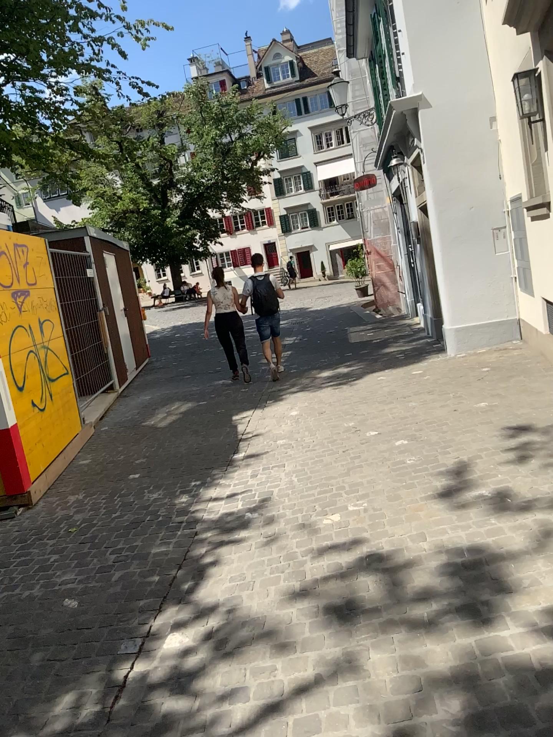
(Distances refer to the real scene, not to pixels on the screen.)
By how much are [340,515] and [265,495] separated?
0.76 meters

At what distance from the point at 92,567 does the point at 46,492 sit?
1636 mm

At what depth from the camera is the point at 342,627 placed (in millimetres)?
2379

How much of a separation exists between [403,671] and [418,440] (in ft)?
7.78

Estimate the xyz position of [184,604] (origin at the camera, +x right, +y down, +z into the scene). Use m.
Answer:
(-0.43, 1.11, 2.86)

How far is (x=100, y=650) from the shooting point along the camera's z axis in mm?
2619

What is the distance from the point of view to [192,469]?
491cm

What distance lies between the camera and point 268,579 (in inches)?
115

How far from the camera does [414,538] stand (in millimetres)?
2936

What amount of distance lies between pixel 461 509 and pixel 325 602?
3.04ft

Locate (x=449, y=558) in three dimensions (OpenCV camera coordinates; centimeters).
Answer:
(75, 83, 267)

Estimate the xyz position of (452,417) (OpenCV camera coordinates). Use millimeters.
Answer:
(1306, 382, 4605)

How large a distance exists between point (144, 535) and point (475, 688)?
2.33 meters

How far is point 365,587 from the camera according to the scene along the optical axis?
262cm

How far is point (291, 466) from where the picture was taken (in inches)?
177

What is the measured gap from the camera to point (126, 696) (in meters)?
2.29

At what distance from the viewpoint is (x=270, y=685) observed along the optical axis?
7.07 ft
